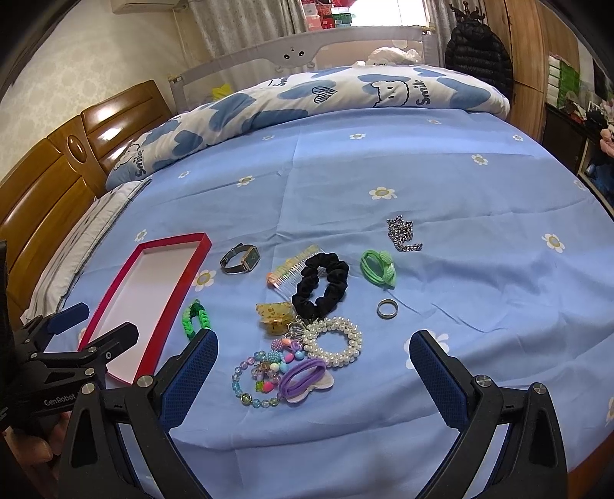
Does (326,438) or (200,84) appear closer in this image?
(326,438)

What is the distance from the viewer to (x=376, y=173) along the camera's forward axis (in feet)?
1.482

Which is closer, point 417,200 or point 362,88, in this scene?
point 417,200

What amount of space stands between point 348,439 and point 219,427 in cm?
12.9

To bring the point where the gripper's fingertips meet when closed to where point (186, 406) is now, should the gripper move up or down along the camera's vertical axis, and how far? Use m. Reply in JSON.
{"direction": "down", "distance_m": 0.019}

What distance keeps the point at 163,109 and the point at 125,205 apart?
1.175 meters

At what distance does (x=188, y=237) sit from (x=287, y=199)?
0.676 ft

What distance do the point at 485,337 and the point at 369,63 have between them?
1666 millimetres

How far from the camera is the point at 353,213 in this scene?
0.382 meters

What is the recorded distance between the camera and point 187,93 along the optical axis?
1.275m

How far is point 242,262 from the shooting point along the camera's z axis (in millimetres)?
335

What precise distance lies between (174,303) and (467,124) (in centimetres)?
98.8

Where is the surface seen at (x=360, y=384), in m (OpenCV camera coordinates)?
(0.045, 0.114, 0.199)

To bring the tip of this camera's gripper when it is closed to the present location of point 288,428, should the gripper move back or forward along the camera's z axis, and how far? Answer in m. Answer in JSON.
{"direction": "forward", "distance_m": 0.034}

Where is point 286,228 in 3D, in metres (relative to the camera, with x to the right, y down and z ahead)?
(-0.043, -0.056, 0.383)

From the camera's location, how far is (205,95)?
131.1 cm

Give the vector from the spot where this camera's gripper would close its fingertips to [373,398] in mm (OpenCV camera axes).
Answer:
(49, 74, 37)

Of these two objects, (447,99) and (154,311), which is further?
(447,99)

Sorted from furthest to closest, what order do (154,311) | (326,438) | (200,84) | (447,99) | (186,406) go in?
1. (200,84)
2. (447,99)
3. (154,311)
4. (326,438)
5. (186,406)

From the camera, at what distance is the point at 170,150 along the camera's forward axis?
80.8cm

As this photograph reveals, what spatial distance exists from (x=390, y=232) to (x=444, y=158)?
30.6 centimetres

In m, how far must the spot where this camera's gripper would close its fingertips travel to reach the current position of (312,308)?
0.123

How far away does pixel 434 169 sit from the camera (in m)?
0.429

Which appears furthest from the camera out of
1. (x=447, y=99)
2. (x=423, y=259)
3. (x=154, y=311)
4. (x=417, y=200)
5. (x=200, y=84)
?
(x=200, y=84)

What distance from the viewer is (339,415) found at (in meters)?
0.163

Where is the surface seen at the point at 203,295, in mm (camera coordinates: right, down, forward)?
(-160, 47, 321)

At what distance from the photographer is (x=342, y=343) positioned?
0.770 feet
